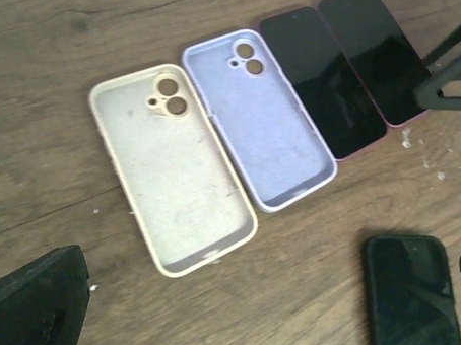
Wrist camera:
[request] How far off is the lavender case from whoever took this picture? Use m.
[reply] 0.326 metres
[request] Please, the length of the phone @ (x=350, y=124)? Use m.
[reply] 0.144 metres
